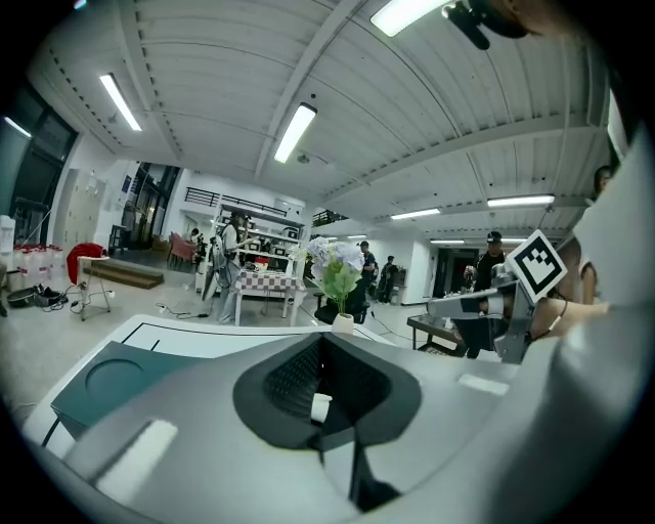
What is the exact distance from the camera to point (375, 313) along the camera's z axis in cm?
364.0

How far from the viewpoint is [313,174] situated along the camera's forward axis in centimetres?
315.9

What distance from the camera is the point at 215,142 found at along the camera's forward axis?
7.059ft

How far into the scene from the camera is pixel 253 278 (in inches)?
68.74

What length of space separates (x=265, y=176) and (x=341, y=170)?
203.8 centimetres

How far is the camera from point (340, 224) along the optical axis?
5.297m

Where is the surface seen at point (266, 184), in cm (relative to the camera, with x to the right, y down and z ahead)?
(-143.6, -186.8, 351.2)

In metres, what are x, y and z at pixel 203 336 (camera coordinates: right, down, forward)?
(-0.317, 0.202, 0.319)

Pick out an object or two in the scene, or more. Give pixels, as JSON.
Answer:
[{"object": "lid", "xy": [112, 379]}]

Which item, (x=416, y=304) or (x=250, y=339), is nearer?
(x=250, y=339)

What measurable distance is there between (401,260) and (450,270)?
2211 millimetres

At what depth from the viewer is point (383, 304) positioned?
4.700m

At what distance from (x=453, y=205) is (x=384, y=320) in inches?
128.11

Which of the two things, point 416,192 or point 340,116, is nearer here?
point 340,116

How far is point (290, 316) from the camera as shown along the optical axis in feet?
8.488

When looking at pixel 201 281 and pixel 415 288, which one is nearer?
pixel 201 281

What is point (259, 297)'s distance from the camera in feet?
10.691

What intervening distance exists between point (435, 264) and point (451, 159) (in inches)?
179.02
